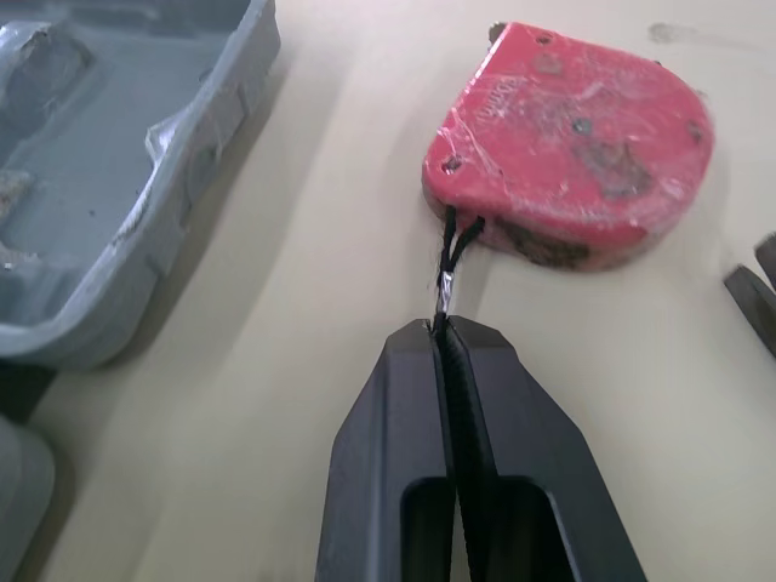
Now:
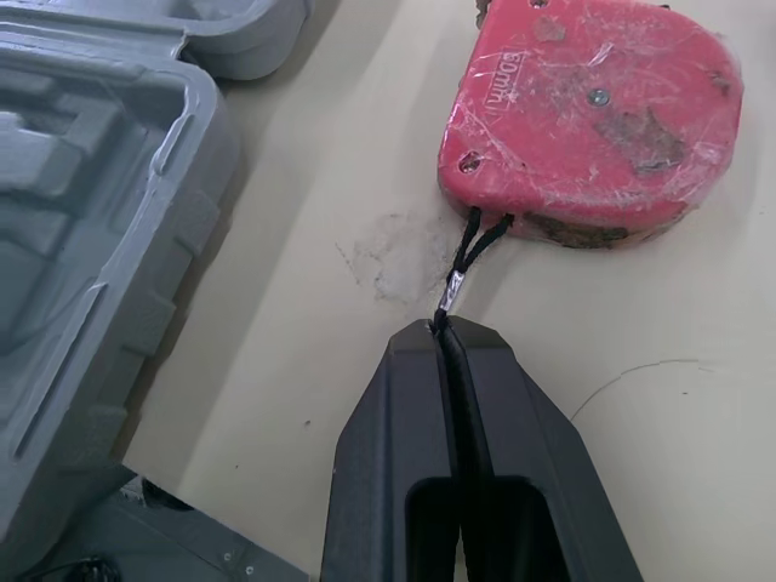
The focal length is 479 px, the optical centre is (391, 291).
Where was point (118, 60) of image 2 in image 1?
out of view
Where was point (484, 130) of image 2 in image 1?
moved
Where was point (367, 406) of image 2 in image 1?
on the gripper
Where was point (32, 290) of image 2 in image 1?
out of view
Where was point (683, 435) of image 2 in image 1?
out of view
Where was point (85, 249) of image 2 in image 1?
out of view
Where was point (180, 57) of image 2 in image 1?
out of view
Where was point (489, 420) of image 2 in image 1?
on the gripper
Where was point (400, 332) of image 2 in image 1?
on the gripper
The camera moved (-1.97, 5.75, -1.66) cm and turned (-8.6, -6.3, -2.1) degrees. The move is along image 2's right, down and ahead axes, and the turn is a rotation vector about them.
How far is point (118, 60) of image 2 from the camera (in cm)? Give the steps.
In image 1: out of view, so can't triangulate
Depth by eye ≈ 11.5 cm
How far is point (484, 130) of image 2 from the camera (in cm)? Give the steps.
In image 1: it moved, so can't triangulate
Depth by eye ≈ 10.1 cm
